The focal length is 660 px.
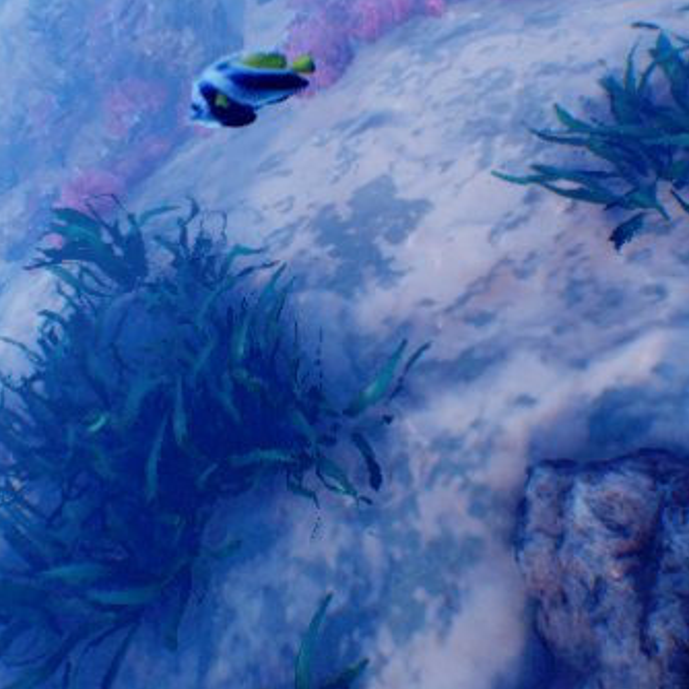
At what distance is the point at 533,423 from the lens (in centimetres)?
505

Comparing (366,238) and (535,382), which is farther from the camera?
(366,238)

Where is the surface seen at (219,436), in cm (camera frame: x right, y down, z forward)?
(-108, 74, 559)

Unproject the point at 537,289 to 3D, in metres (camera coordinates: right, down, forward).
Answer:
(1.51, -0.48, 5.55)

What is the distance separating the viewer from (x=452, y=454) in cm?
524

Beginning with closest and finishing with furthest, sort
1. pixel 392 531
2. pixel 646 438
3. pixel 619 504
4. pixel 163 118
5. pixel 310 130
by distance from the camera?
pixel 619 504 < pixel 646 438 < pixel 392 531 < pixel 310 130 < pixel 163 118

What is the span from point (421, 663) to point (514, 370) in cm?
213

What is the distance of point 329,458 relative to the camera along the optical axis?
5.37 m

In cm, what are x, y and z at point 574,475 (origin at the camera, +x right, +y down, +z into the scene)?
(134, 74, 431)

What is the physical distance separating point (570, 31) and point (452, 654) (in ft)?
20.1

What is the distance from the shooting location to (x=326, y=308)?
6.47 meters

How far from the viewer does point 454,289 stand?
602cm

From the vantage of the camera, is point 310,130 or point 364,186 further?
point 310,130

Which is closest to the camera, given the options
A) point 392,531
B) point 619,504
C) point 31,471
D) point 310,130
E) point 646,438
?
point 619,504

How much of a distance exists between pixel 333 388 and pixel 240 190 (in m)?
3.44

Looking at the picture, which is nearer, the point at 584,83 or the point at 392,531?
the point at 392,531

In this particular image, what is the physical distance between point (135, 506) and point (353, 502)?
6.06ft

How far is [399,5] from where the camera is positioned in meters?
8.48

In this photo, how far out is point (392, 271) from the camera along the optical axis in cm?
646

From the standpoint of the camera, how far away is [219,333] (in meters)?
6.69

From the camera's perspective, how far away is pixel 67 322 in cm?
765

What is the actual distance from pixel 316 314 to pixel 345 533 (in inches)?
82.6

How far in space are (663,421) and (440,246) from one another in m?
2.49
